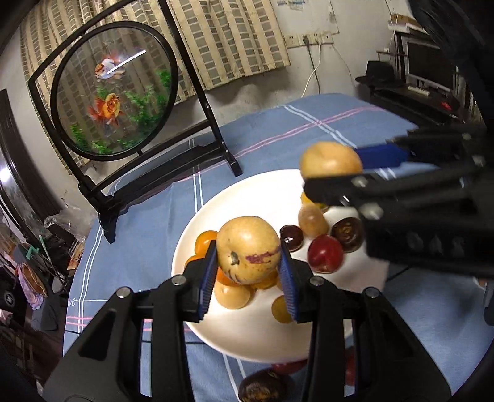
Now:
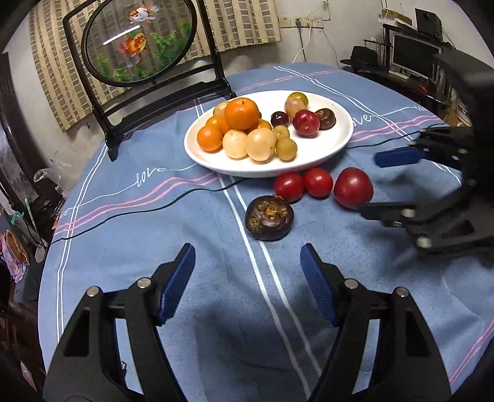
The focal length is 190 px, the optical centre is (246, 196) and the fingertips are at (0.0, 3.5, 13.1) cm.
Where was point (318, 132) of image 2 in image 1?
[342, 259]
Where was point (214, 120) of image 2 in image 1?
[206, 239]
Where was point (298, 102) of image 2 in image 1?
[315, 217]
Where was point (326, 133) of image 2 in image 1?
[353, 258]
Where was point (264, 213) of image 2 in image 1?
[256, 396]
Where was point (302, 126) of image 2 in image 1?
[319, 266]
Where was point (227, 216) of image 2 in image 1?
[223, 381]
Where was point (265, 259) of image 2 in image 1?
out of view
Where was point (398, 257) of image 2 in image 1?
out of view
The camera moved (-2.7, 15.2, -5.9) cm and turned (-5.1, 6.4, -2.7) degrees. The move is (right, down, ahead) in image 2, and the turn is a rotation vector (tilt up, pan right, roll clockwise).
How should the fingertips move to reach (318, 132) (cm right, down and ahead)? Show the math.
Match in image 1: (342, 259)
Lens distortion: too large to triangulate
Depth ≈ 26.0 cm
Right of the camera ≈ 10.7 cm
Down from the camera ≈ -9.5 cm
From the fingertips = (right, down, depth) − fingertips = (10.7, -9.5, 26.0) − (0.0, 3.5, 13.1) = (10.7, -13.0, 12.9) cm
Between the fingers? no
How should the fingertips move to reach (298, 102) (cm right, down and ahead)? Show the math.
Match in image 1: (315, 217)
Lens distortion: too large to triangulate
Depth ≈ 25.9 cm
Right of the camera ≈ 7.8 cm
Down from the camera ≈ -14.4 cm
From the fingertips = (right, down, depth) − fingertips = (7.8, -14.4, 25.9) − (0.0, 3.5, 13.1) = (7.8, -17.9, 12.8) cm
Between the fingers? no
